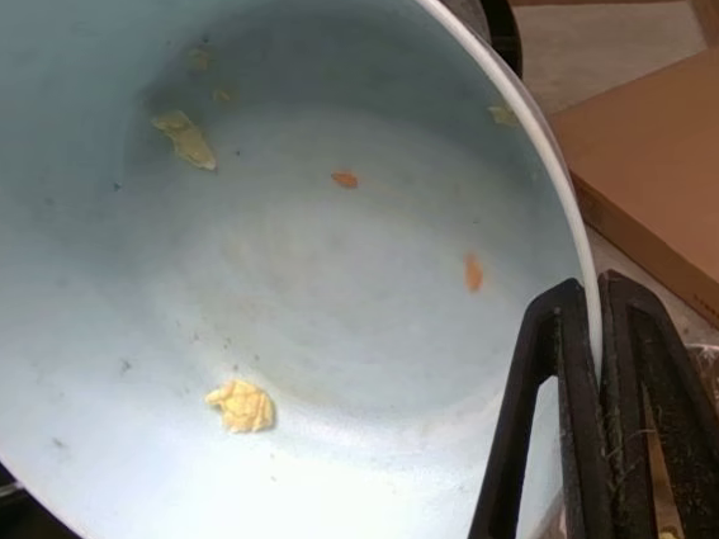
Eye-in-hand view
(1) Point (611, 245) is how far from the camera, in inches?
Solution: 44.6
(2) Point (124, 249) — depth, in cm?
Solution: 20.7
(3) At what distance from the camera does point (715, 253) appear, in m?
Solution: 1.010
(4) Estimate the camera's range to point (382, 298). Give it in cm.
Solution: 20.4
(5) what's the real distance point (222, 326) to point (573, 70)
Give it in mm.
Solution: 1363
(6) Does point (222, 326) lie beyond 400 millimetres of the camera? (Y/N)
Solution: N
